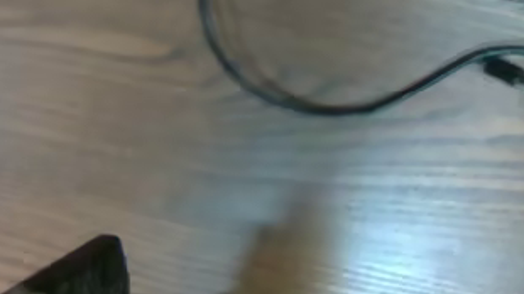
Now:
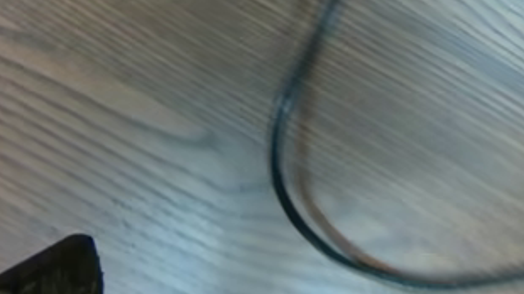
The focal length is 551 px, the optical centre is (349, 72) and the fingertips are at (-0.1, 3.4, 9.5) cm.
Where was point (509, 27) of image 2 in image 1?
out of view
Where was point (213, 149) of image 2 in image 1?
[181, 59]
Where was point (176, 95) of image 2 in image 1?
[145, 28]
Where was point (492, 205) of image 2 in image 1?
[383, 36]
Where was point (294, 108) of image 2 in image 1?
[224, 11]
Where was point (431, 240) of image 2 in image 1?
[353, 77]
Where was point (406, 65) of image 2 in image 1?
out of view
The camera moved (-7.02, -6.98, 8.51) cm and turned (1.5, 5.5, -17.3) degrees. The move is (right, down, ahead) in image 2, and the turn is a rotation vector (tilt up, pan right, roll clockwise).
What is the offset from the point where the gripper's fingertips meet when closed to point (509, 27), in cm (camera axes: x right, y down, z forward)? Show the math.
Match in image 1: out of view, so can't triangulate
Depth by eye ~ 23.1 cm
Right of the camera = (x - centre x) * depth / focal length = (509 - 349) * 23.1 / 551 = 6.7 cm
Down from the camera = (y - centre y) * depth / focal length = (27 - 72) * 23.1 / 551 = -1.9 cm
Offset = (right, down, depth) - fingertips = (6.7, -1.9, 23.1) - (-0.1, 3.4, 9.5) = (6.8, -5.3, 13.6) cm
Between the fingers? no
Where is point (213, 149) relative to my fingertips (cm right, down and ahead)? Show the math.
Match in image 1: (181, 59)
Lens distortion: small
With the camera's turn undone = (181, 59) rotated by (-1.5, -5.5, 17.3) degrees = (132, 14)
Parallax in y = 14 - 149 = -135 px
Pixels from centre = 14 - 72 = -58 px
Depth = (focal length * move down - pixels from centre * move ahead) / parallax = (551 * (-6.98) - (-58) * 8.51) / (-135) = (-3845.98 - (-493.58)) / (-135) = -3352.4 / (-135) = 24.8 cm
Right of the camera = (x - centre x) * depth / focal length = (213 - 349) * 24.8 / 551 = -6.1 cm
Down from the camera = (y - centre y) * depth / focal length = (149 - 72) * 24.8 / 551 = 3.5 cm
Offset = (right, down, depth) - fingertips = (-6.1, 3.5, 24.8) - (-0.1, 3.4, 9.5) = (-6.0, 0.1, 15.3) cm
Between the fingers? no
